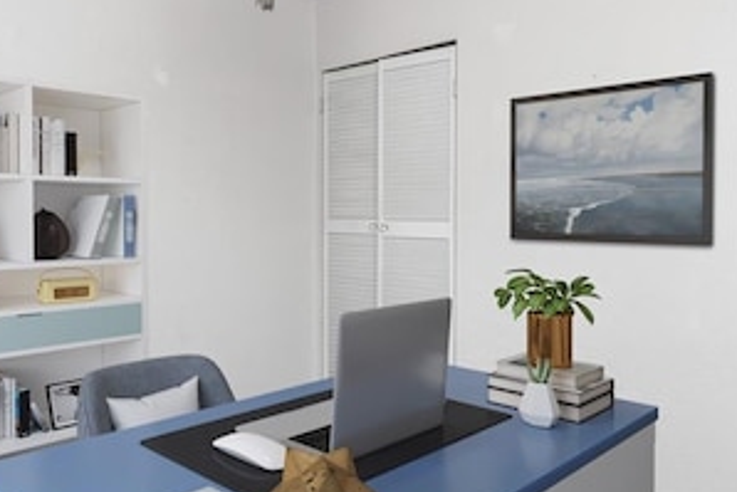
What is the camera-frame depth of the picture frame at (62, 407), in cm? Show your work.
Edge pixels: (63, 380), (63, 429)
Real size parallel to the image plane ≈ 19.4 cm
Apparent size = 429 - 380 = 49 px
Focal length ≈ 700 px
Depth = focal length · real size / apparent size = 700 · 19.4 / 49 = 277.1 cm
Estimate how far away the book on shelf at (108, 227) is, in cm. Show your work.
Edge pixels: (114, 196), (106, 257)
Real size parallel to the image plane ≈ 25.4 cm
Apparent size = √((114 - 106)² + (257 - 196)²) = 62 px
Depth = focal length · real size / apparent size = 700 · 25.4 / 62 = 286.8 cm
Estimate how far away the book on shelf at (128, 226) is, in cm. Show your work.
Edge pixels: (130, 194), (130, 258)
Real size parallel to the image plane ≈ 26.5 cm
Apparent size = 258 - 194 = 64 px
Depth = focal length · real size / apparent size = 700 · 26.5 / 64 = 289.8 cm
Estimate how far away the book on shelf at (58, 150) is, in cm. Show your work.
Edge pixels: (55, 117), (55, 176)
Real size parallel to the image plane ≈ 22.6 cm
Apparent size = 176 - 117 = 59 px
Depth = focal length · real size / apparent size = 700 · 22.6 / 59 = 268.1 cm
